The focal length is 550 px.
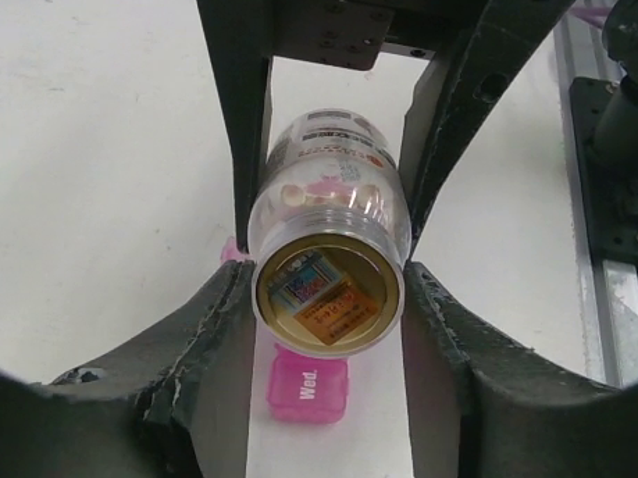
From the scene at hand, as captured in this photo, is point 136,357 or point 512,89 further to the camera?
point 512,89

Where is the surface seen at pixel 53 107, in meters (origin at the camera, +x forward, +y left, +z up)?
(0.430, 0.211, 0.105)

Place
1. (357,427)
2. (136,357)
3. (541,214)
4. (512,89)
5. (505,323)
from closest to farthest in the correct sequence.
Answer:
(136,357), (357,427), (505,323), (541,214), (512,89)

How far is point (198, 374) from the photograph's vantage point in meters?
0.078

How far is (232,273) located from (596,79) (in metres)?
0.452

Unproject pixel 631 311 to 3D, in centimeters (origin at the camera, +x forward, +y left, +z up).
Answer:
(33.3, -19.4, -4.5)

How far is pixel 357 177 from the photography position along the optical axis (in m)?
0.154

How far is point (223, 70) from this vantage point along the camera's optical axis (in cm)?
15.5

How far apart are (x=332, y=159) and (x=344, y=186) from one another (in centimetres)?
1.5

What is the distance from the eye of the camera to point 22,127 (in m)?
0.414

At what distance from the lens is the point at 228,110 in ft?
0.537

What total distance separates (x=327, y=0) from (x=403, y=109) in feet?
0.932

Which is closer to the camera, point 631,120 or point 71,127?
point 631,120

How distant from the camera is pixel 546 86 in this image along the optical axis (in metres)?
0.468

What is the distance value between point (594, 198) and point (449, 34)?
0.878 feet

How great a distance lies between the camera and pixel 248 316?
122mm

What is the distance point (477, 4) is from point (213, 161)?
28.6 cm

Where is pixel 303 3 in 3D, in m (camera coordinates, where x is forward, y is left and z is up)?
(0.170, 0.005, 0.075)

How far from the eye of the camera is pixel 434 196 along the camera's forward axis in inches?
7.04

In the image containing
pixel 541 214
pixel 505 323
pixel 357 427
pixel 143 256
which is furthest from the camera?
pixel 541 214

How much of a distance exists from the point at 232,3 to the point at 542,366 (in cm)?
11.5

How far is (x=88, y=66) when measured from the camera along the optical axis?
0.464 metres

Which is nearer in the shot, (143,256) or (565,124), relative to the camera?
(143,256)
